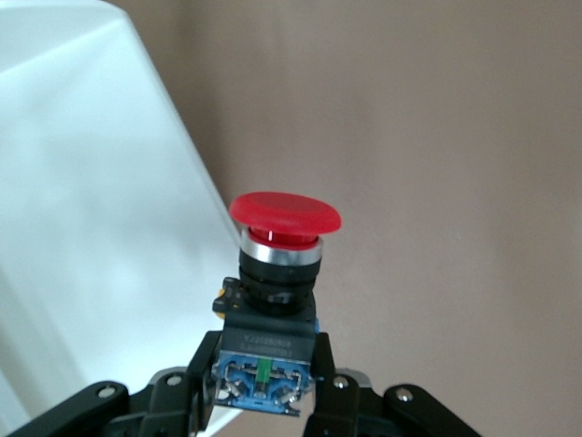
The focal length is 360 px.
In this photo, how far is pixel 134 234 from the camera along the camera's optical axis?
276 millimetres

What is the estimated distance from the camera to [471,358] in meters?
0.416

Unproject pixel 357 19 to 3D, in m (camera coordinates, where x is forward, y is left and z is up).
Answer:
(0.394, -0.073, 0.217)

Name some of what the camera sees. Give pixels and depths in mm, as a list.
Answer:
- red cap [284, 213]: 122 mm
- drawer [76, 183]: 270 mm

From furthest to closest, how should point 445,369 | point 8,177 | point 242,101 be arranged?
point 445,369
point 242,101
point 8,177

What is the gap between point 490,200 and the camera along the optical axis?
0.411m

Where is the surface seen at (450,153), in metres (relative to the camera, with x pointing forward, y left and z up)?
(0.407, -0.181, 0.073)

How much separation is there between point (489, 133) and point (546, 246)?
149 mm

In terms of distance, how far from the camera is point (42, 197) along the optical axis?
26.9cm

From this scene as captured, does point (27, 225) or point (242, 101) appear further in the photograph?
point (242, 101)

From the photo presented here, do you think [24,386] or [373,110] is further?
[373,110]

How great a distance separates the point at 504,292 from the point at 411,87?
25.9 cm

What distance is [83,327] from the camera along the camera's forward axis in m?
0.279

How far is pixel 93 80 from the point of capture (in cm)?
26.3

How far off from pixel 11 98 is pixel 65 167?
59 mm

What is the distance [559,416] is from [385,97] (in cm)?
43.0

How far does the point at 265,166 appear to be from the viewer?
394mm

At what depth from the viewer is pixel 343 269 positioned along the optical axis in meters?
0.403
